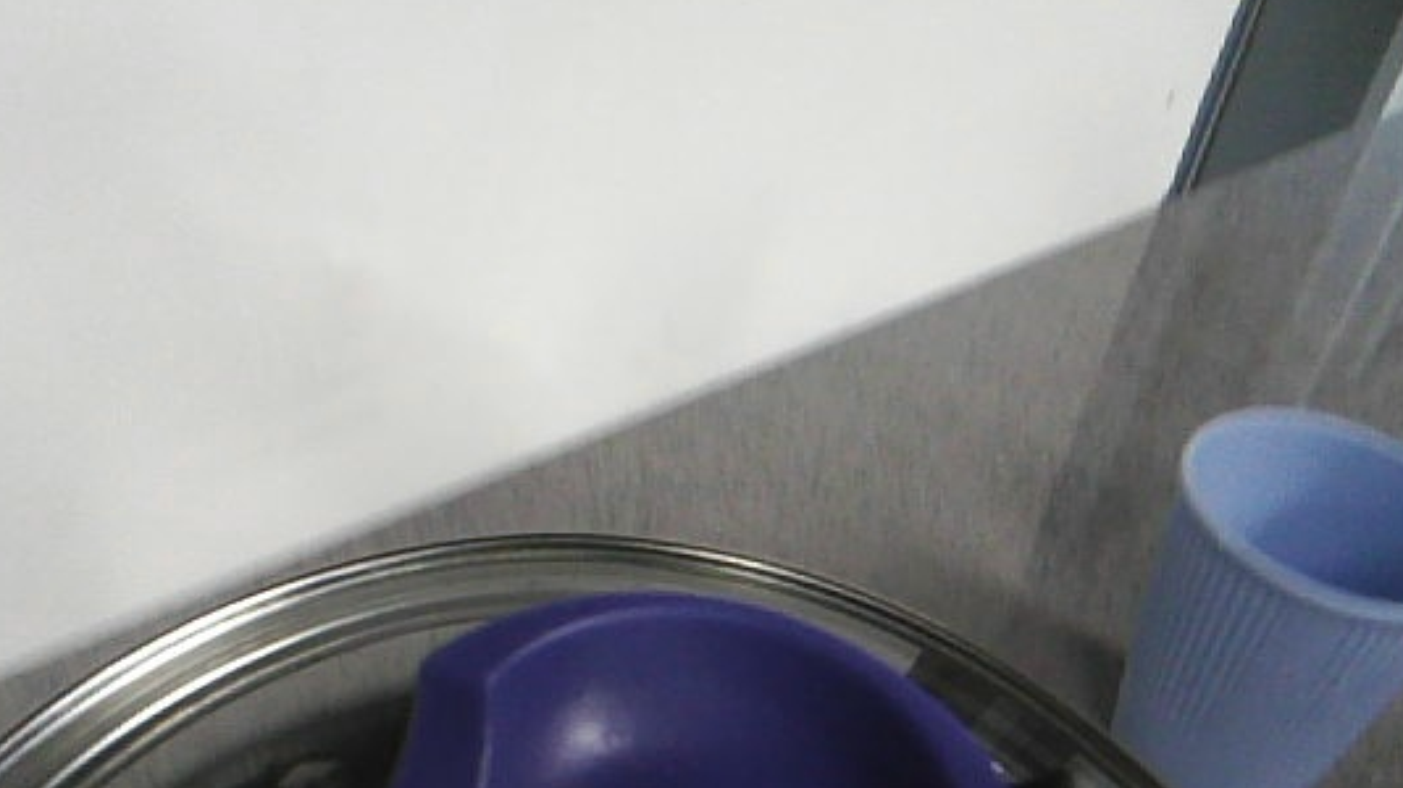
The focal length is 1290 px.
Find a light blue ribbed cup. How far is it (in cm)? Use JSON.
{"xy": [1322, 558], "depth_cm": 38.3}
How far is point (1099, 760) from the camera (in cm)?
17.6
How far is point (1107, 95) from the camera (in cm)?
61.8
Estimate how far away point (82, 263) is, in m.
0.332
